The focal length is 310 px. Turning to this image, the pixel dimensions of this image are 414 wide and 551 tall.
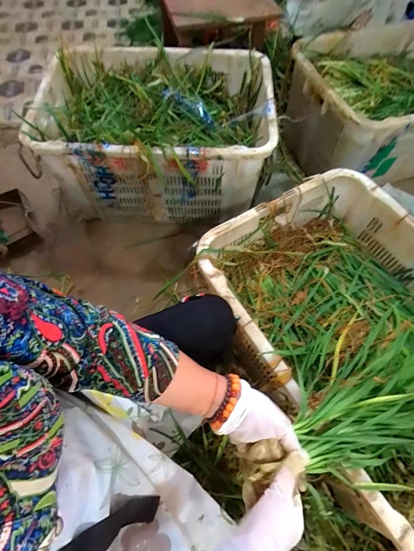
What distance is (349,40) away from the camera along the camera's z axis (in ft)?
3.939

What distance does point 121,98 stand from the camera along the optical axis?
1.225m

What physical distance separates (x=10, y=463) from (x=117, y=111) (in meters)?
1.155

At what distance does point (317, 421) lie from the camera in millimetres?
437

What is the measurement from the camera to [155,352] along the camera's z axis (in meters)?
0.339

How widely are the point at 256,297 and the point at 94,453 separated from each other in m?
0.487

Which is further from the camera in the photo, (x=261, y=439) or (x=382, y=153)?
(x=382, y=153)

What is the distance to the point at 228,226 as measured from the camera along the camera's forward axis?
69.5 centimetres

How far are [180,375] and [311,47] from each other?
129.6cm

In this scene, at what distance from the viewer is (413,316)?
695mm

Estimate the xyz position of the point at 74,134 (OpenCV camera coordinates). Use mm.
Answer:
(-461, -488, 1087)

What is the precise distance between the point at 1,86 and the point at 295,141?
1.557m

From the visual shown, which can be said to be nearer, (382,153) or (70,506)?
(70,506)

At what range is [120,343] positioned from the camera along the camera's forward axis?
0.325m

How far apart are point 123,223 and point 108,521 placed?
3.215 ft

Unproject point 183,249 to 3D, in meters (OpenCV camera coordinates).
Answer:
(-0.080, -0.090, 1.080)

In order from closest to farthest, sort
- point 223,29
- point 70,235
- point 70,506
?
point 70,506 → point 70,235 → point 223,29

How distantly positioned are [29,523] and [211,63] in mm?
1301

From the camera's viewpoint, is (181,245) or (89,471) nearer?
(89,471)

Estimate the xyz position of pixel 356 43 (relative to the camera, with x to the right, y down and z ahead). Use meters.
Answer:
(0.580, -0.902, 1.219)

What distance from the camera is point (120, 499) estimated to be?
1.284 feet

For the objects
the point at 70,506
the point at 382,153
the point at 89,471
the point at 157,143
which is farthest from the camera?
the point at 382,153

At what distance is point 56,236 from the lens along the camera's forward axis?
1.153 meters
